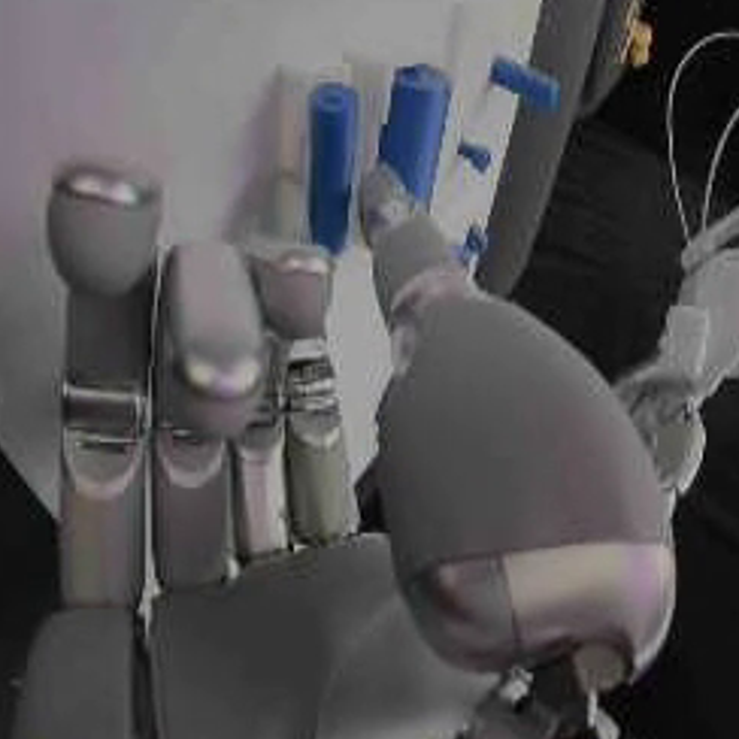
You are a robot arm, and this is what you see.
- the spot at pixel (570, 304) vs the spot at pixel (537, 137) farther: spot at pixel (570, 304)
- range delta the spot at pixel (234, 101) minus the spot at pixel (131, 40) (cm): 3.3
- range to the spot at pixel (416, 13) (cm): 14.8
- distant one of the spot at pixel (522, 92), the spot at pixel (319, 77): spot at pixel (522, 92)
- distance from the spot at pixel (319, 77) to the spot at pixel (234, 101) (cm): 3.7
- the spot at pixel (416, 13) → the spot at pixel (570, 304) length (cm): 136.1
